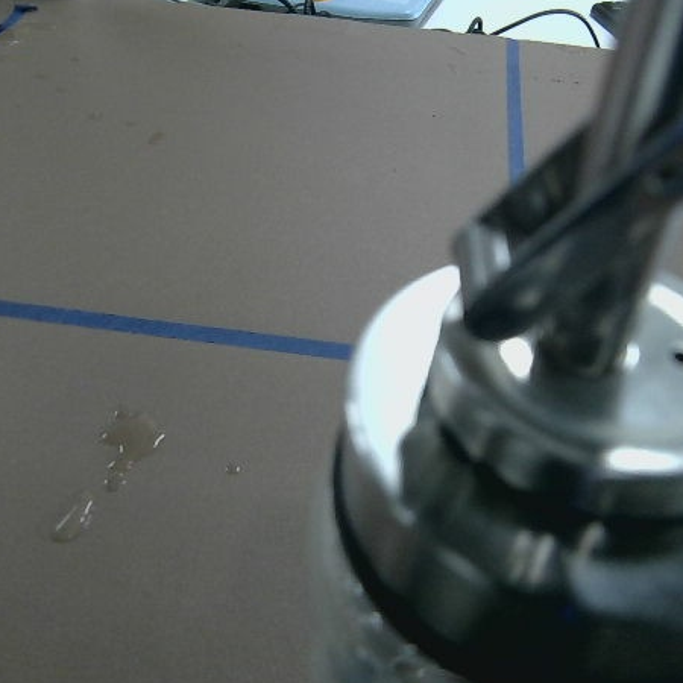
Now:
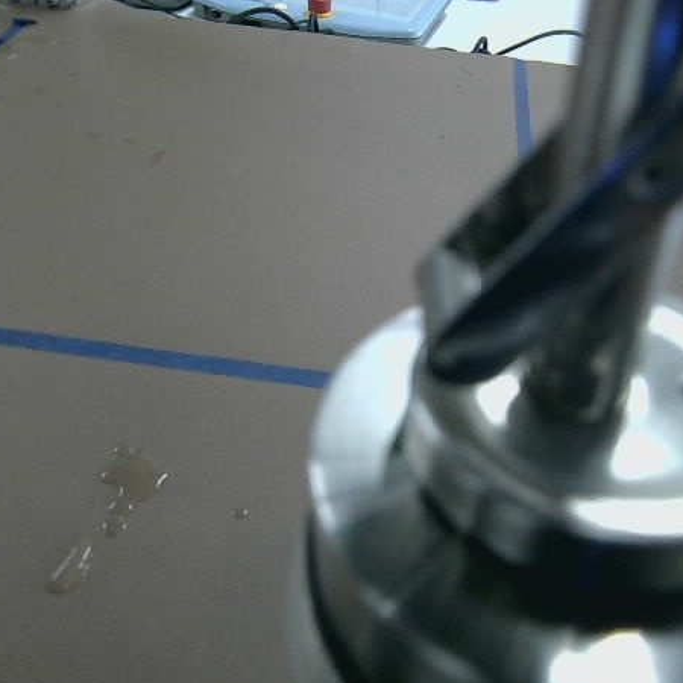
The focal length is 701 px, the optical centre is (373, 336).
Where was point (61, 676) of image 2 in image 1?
[65, 615]
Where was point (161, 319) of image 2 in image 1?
[159, 292]
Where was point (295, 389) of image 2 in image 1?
[286, 356]
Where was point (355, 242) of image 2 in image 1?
[347, 217]
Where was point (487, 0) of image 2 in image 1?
out of view
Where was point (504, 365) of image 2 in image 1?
moved
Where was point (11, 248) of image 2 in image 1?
[15, 226]
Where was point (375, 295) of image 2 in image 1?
[365, 267]
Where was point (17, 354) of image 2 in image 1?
[22, 325]
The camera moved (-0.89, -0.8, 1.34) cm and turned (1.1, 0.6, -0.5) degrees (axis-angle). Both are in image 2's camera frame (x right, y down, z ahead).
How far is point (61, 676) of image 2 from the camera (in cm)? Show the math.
In image 1: (65, 615)
Lens distortion: small
Corrected for the turn = (65, 615) rotated by (-1.1, -0.6, 0.5) degrees = (51, 629)
Parallax in y = 629 - 676 = -47 px
Pixels from centre = 629 - 336 = 293 px
Depth = (focal length * move down - pixels from centre * move ahead) / parallax = (701 * (-0.8) - 293 * 1.34) / (-47) = (-560.8 - 392.62) / (-47) = -953.42 / (-47) = 20.3 cm
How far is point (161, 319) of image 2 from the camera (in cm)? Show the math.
In image 1: (159, 292)
Lens distortion: small
Corrected for the turn = (159, 292) rotated by (-1.1, -0.6, 0.5) degrees = (152, 303)
Parallax in y = 303 - 319 = -16 px
Pixels from centre = 303 - 336 = -33 px
Depth = (focal length * move down - pixels from centre * move ahead) / parallax = (701 * (-0.8) - (-33) * 1.34) / (-16) = (-560.8 - (-44.22)) / (-16) = -516.58 / (-16) = 32.3 cm
